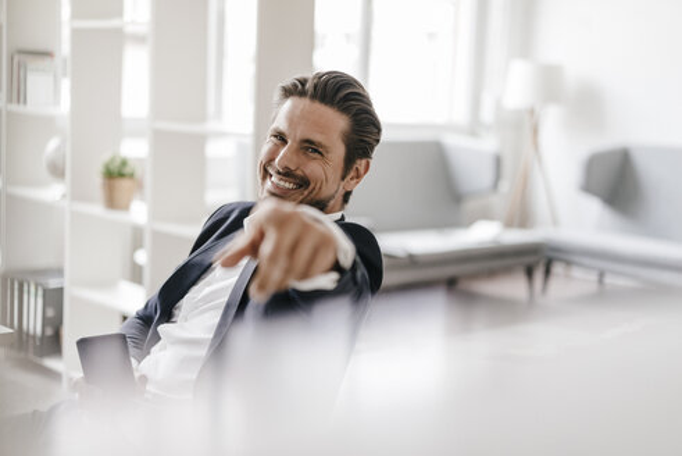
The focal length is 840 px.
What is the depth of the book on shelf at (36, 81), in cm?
282.8
